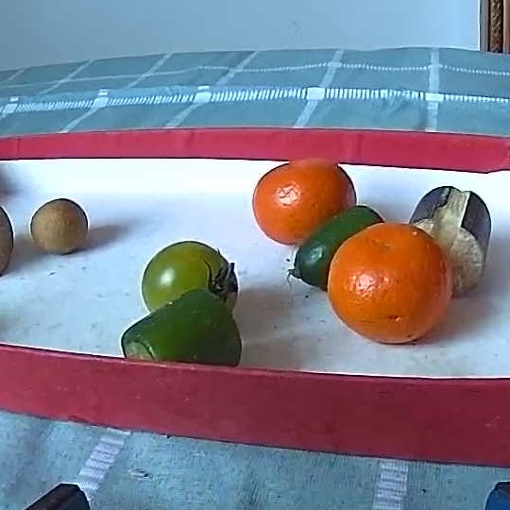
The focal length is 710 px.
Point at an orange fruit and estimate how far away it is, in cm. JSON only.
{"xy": [387, 278], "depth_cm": 23.4}
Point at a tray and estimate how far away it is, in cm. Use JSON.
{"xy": [497, 383], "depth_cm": 18.0}
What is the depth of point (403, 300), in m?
0.234
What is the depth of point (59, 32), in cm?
85.3
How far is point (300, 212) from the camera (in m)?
0.291
